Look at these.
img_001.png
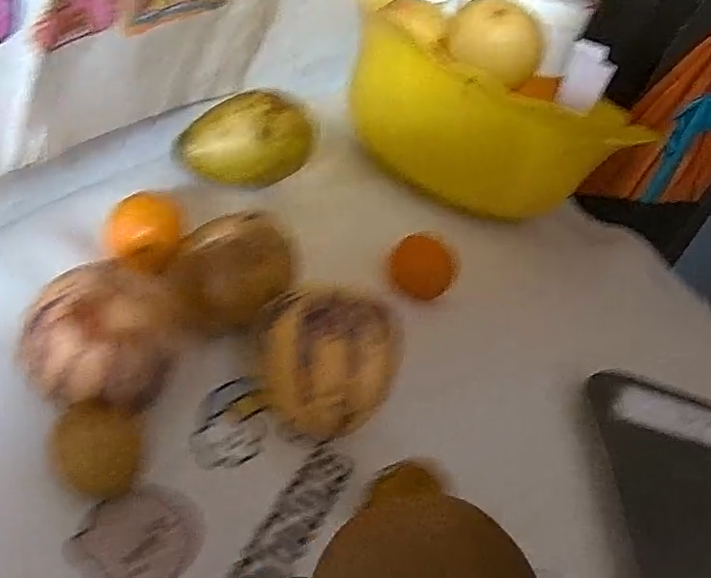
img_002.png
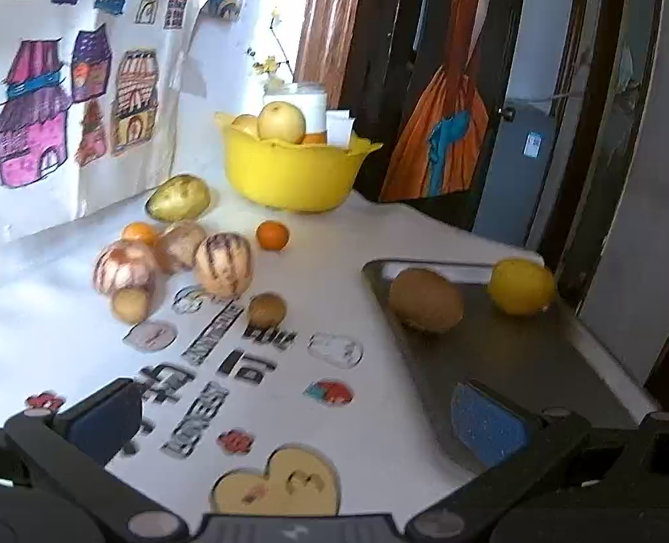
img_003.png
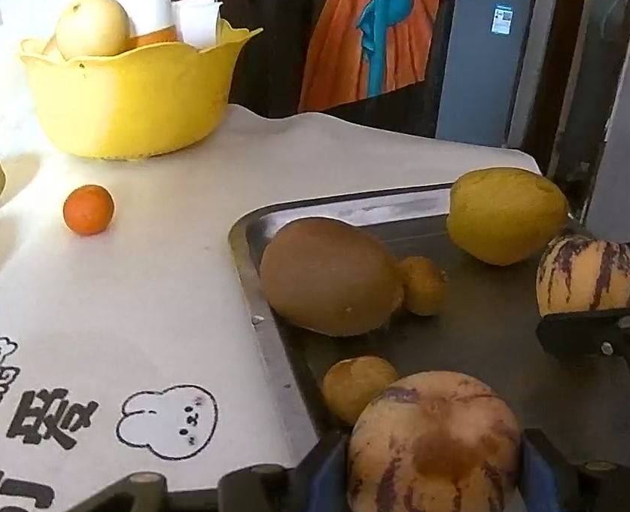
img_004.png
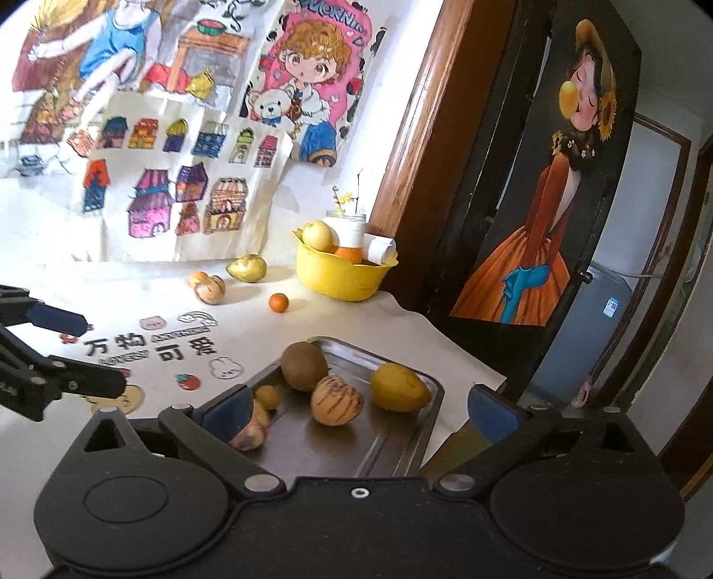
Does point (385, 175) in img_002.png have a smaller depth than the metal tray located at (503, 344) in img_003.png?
no
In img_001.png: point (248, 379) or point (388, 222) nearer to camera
point (248, 379)
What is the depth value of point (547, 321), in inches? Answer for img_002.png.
17.8
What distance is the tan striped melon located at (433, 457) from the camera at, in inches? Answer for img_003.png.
5.0
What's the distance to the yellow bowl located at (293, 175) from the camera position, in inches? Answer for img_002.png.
22.1
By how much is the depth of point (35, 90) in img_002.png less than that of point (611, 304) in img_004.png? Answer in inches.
45.5
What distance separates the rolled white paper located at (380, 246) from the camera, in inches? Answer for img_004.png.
25.3
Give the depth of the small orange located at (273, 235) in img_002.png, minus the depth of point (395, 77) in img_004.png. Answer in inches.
-4.8
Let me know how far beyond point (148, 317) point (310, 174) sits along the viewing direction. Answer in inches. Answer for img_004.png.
9.4
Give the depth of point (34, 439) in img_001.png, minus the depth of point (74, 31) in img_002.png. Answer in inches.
-4.2
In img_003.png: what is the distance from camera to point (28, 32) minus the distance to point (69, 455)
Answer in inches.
10.1
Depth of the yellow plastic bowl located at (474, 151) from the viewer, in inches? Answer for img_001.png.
16.3
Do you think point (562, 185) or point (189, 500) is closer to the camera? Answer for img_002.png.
point (189, 500)
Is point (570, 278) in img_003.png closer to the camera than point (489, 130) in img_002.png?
yes
